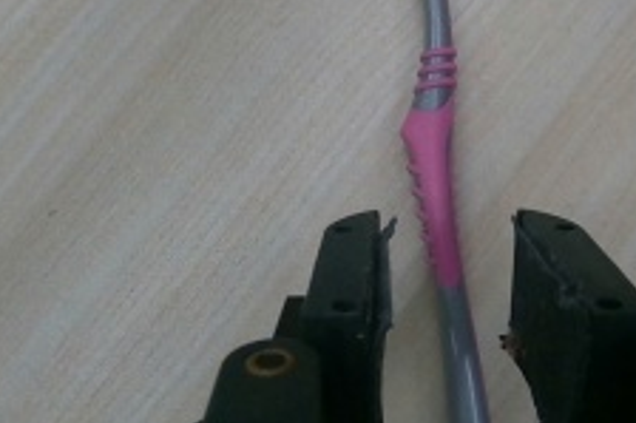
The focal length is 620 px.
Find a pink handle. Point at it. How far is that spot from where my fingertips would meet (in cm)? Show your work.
Where the fingertips would meet: at (453, 259), depth ≈ 11.4 cm
Pink handle: at (427, 123), depth ≈ 13.1 cm
Ahead = object depth − fingertip depth = 13.1 − 11.4 = 1.7 cm
Right of the fingertips ≈ -0.4 cm
Down from the fingertips ≈ -2.8 cm
Distance = √(ahead² + right² + down²) = √(1.7² + (-0.4)² + (-2.8)²) = 3.3 cm
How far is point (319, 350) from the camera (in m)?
0.074
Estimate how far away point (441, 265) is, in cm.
12.9
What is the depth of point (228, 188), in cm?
13.8
